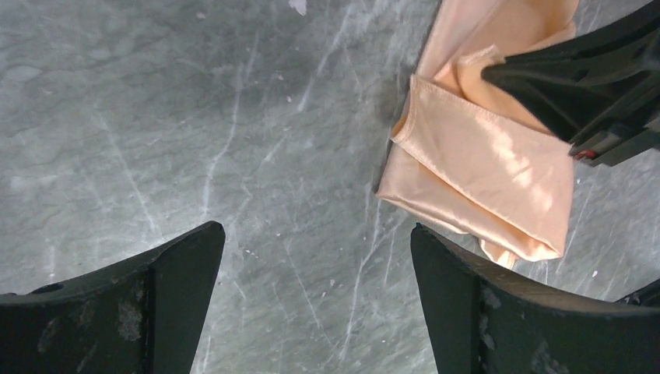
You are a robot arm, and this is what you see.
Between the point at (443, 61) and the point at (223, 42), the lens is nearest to the point at (223, 42).
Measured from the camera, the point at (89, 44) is 191 mm away.
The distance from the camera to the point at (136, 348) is 83 mm.
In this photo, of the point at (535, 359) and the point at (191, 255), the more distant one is the point at (191, 255).
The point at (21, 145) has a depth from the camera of 194 mm.
